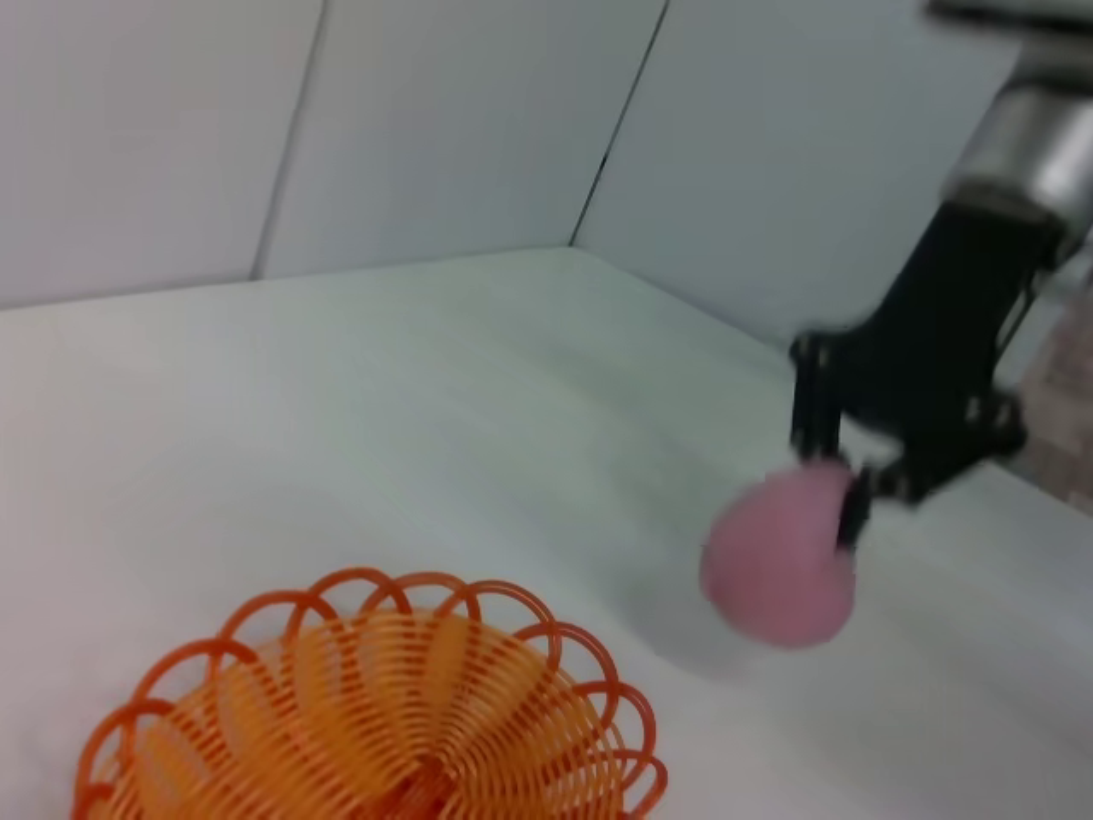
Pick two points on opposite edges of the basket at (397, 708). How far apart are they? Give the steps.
Actual size ≈ 17.2 cm
Edges: (134, 694), (639, 694)
Apparent size = 639 - 134 = 505 px
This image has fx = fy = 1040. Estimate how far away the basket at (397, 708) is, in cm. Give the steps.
Depth = focal length * actual size / apparent size = 1040 * 17.2 / 505 = 35.4 cm
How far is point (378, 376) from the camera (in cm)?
57.5
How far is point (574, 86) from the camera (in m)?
0.779
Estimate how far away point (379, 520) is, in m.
0.457
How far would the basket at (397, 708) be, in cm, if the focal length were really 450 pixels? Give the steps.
Depth = focal length * actual size / apparent size = 450 * 17.2 / 505 = 15.3 cm
